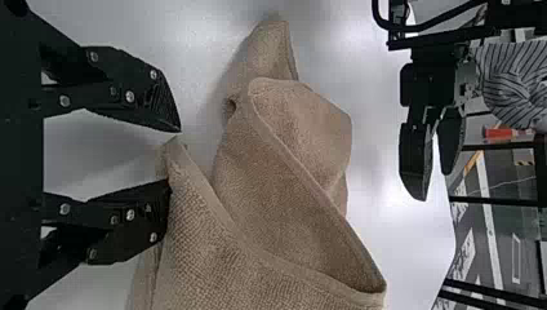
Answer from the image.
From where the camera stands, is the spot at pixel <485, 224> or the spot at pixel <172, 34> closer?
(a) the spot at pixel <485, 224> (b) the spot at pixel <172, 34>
(b) the spot at pixel <172, 34>
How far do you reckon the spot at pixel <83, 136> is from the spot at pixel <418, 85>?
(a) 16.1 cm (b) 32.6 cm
(b) 32.6 cm
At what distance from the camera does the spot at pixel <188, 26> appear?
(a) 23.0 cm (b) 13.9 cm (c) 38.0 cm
(a) 23.0 cm
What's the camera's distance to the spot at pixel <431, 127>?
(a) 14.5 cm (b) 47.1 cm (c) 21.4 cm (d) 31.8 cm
(d) 31.8 cm
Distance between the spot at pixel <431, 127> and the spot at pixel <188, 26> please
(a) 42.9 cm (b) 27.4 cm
(b) 27.4 cm
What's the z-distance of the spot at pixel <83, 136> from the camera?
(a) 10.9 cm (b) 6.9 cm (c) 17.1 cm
(c) 17.1 cm
